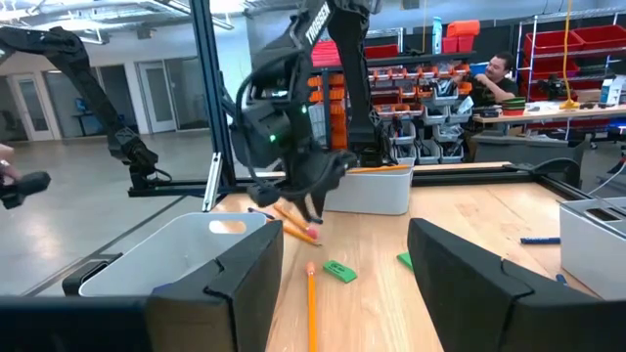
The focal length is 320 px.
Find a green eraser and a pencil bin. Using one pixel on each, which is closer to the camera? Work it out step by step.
Green eraser: pixel (335, 269), depth: about 42.9 cm
Pencil bin: pixel (370, 194), depth: about 59.5 cm
Comparison: 42.9 < 59.5
Answer: green eraser
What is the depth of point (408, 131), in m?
2.261
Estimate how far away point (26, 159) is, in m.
4.437
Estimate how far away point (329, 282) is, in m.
0.412
